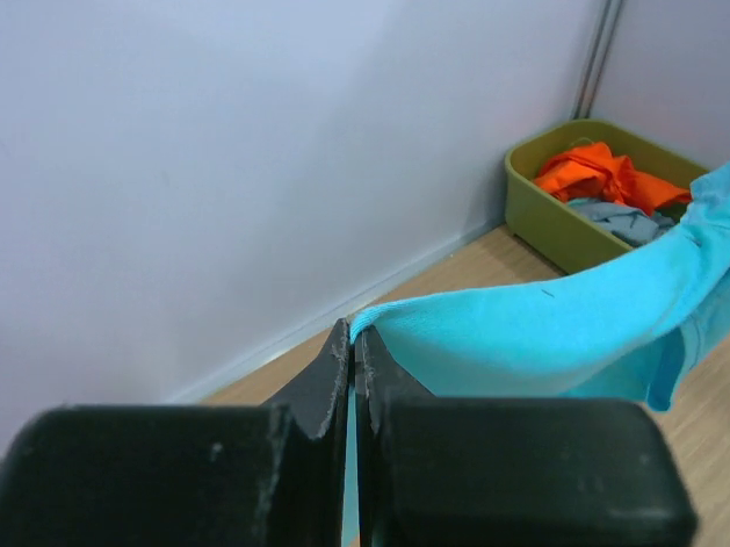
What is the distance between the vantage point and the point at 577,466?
0.031 meters

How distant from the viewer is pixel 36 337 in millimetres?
567

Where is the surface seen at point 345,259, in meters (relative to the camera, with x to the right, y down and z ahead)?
(-0.035, -0.025, 0.816)

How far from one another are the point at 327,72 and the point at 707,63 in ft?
2.076

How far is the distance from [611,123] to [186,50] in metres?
0.822

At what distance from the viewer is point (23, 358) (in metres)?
0.574

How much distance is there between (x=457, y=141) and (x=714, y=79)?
1.387 feet

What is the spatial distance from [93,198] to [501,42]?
0.631 metres

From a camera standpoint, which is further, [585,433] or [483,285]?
[483,285]

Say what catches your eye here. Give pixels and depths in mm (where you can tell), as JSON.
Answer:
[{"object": "orange tee", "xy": [597, 173], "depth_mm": 860}, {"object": "cloth", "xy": [550, 336]}]

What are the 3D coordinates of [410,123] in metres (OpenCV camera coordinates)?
(0.071, -0.234, 0.711)

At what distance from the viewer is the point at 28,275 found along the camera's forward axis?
0.517m

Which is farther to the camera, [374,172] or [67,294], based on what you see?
[374,172]

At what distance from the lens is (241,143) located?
0.570 metres

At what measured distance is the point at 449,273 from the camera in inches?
35.78

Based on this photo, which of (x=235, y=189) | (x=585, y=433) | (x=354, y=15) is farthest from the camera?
(x=235, y=189)

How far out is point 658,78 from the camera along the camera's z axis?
80.9 cm

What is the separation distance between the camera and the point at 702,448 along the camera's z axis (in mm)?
645
